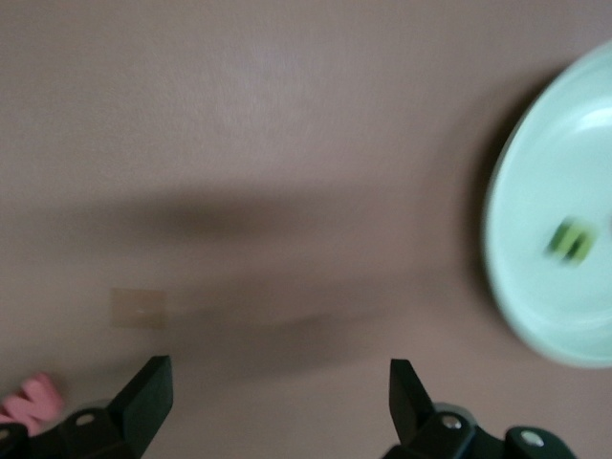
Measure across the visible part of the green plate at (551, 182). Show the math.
Real size ≈ 16.1 cm
Edges: (547, 89), (547, 356)
Size in the image = 356 − 89 = 267 px
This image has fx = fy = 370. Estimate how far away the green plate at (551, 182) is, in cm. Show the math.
Depth = focal length × real size / size in the image = 370 × 16.1 / 267 = 22.3 cm
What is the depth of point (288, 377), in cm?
23.2
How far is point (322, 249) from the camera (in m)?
0.220
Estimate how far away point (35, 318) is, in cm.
20.2
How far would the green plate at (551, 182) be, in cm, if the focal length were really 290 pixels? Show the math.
Depth = focal length × real size / size in the image = 290 × 16.1 / 267 = 17.5 cm
